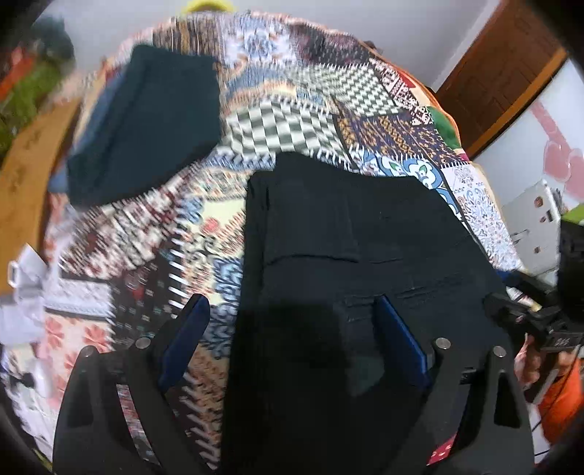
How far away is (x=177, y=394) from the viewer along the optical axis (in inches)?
4.12

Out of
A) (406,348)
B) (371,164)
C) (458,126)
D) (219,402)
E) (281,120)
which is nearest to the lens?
(406,348)

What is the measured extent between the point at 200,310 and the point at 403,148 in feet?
1.290

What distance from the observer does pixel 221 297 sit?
0.453ft

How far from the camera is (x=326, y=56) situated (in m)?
0.440

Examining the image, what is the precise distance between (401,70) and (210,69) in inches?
19.28

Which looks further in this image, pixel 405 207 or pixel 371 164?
pixel 371 164

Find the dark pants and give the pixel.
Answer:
(365, 249)

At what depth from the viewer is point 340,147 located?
0.278 meters

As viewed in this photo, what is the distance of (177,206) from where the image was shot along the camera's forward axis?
18.0 cm

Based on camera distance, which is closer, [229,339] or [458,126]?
[229,339]

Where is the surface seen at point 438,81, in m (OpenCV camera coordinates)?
(1.466, -1.558, 1.502)

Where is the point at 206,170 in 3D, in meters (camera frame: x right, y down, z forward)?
(-0.081, -0.061, 0.193)

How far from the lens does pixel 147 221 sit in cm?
21.1

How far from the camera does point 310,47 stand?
43.4 centimetres

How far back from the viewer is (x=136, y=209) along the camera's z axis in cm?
22.9

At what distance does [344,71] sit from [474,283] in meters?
0.529

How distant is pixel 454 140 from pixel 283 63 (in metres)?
0.440
